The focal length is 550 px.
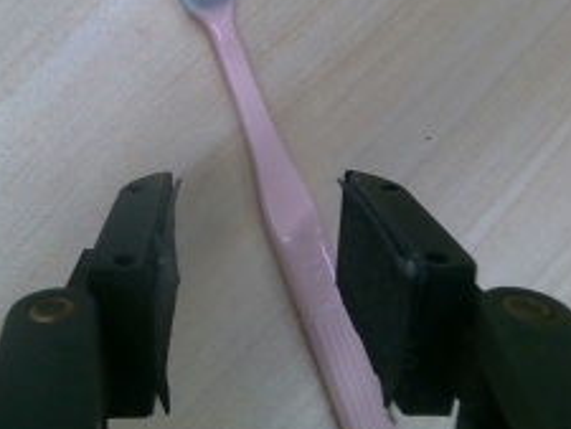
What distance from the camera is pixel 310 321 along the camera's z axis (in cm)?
13.8

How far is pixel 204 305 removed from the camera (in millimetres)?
133

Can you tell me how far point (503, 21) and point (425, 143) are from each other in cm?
3.8

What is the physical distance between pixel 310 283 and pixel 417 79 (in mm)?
57

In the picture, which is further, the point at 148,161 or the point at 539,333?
the point at 148,161

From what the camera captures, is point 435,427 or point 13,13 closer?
point 13,13

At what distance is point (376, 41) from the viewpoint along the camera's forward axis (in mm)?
139

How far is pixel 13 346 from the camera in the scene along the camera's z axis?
60mm

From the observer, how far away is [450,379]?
8.1 centimetres

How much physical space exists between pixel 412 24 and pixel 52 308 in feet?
0.371

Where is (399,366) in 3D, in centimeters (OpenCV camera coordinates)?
(1.5, 2.1, 8.1)

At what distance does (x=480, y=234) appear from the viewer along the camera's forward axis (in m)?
0.151

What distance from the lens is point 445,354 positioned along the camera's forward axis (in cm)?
8.0

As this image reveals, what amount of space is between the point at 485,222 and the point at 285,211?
0.177ft

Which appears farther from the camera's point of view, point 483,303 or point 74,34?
point 74,34

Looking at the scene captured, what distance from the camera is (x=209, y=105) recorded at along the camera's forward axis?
12.9cm

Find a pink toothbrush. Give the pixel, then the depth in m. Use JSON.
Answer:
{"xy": [275, 168], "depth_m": 0.133}

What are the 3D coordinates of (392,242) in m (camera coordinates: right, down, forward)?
(0.015, 0.004, 0.083)
